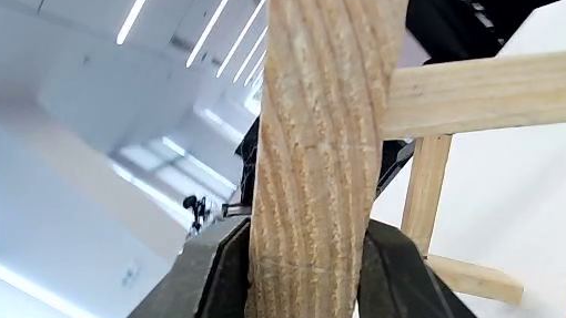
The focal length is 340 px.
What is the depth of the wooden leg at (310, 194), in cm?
8.2
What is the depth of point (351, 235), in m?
0.082
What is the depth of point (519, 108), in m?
0.089
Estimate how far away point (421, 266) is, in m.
0.071
